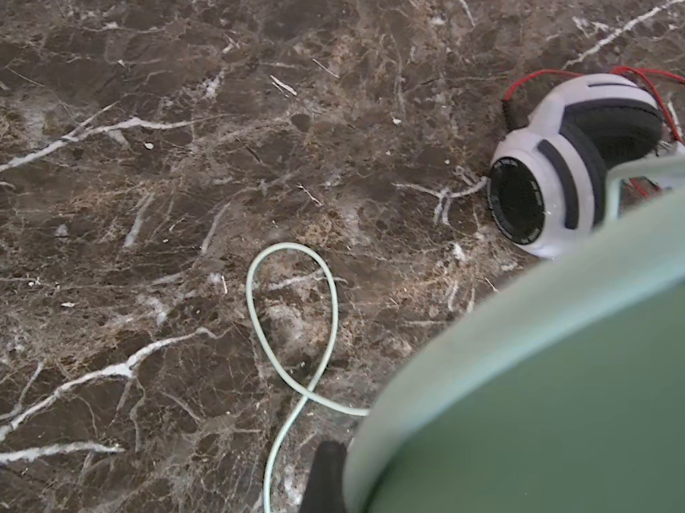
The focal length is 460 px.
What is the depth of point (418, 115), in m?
0.420
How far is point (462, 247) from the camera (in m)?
0.392
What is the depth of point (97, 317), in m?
0.319
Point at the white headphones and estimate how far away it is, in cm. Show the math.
Position in the image: (595, 124)
Endpoints: (509, 238), (626, 79)
Size in pixels = √((626 - 509)² + (238 - 79)²) = 197 px
Physical size ≈ 14.6 cm
Distance = focal length × physical size / size in pixels = 460 × 14.6 / 197 = 34.1 cm
